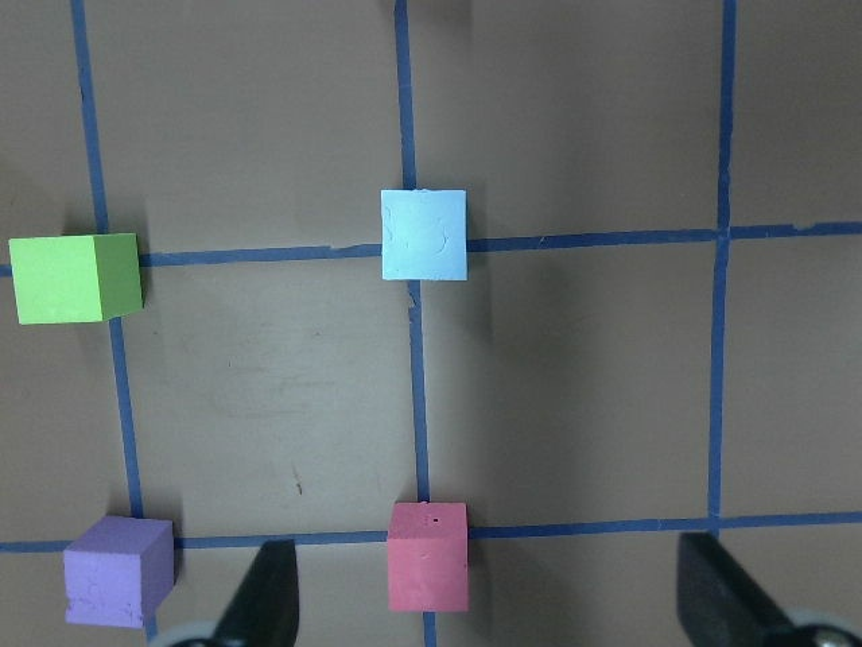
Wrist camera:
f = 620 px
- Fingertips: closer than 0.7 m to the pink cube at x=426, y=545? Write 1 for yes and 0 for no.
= 1
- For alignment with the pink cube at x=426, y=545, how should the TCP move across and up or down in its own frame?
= left 0.019 m, down 0.143 m
